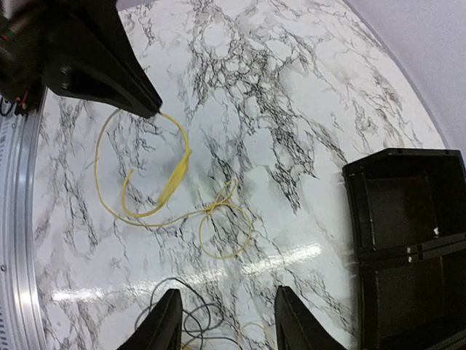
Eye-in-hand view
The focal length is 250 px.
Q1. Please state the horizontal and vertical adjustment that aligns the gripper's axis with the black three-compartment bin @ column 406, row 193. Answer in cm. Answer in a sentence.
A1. The sideways and vertical offset from the gripper's axis to the black three-compartment bin @ column 406, row 193 is 26.2 cm to the right and 7.1 cm down.

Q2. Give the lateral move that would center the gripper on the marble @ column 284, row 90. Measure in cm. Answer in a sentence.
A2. Measured left/right from the fingertips, the marble @ column 284, row 90 sits 9.0 cm to the right.

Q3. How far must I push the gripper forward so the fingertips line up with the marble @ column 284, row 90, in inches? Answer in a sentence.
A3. The approach-axis offset between the TCP and the marble @ column 284, row 90 is 12.9 in.

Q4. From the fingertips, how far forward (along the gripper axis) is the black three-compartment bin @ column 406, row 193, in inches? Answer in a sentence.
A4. The approach depth from the fingertips to the black three-compartment bin @ column 406, row 193 is about 7.7 in.

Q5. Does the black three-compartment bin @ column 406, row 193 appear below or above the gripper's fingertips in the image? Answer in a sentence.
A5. The black three-compartment bin @ column 406, row 193 appears above the gripper's fingertips in the image.

